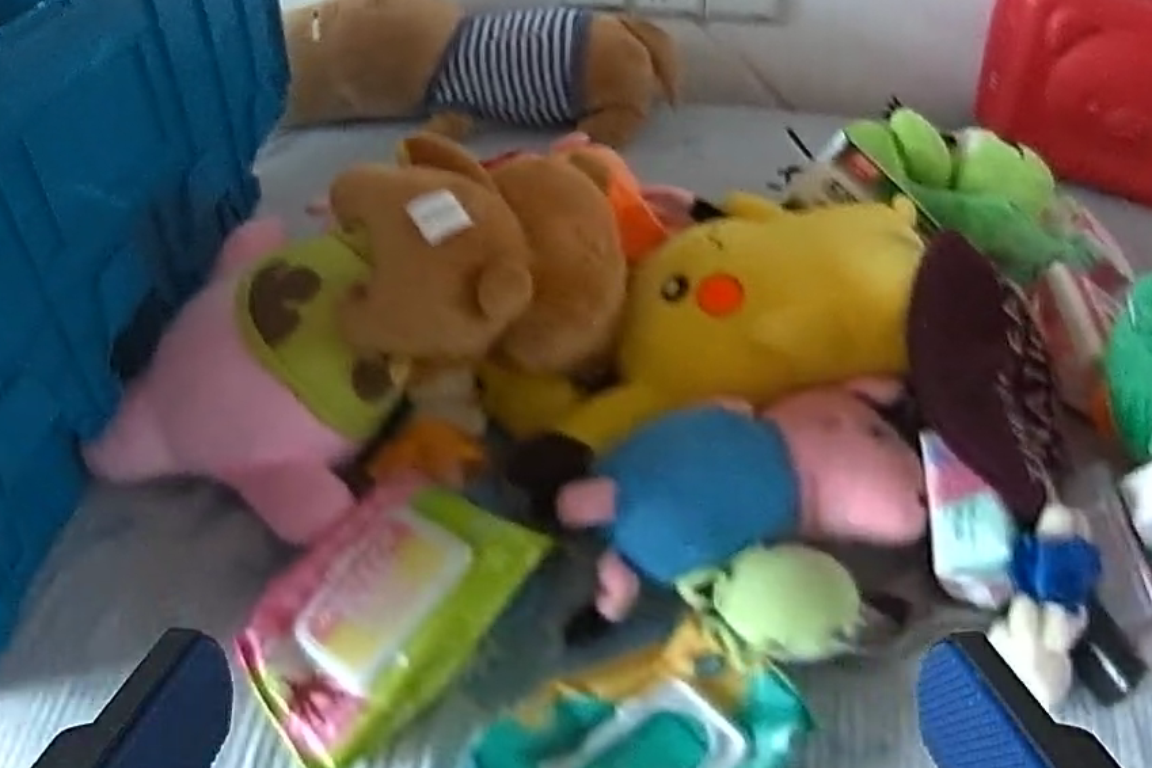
The blue cloth at pixel <702, 479> is the destination. Which way should the brown plush animal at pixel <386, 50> be pushed: left or right? -> right
Is the blue cloth at pixel <702, 479> positioned nearer to the camera than the red plastic handbag, or farther away from it? Answer with closer or farther. -> closer
which direction does the blue cloth at pixel <702, 479> need to be dragged to reach the striped shirt at pixel <506, 68>, right or left? -> left
Can you tell me if the red plastic handbag is right or left of the striped shirt at pixel <506, 68> in this shot? -> right
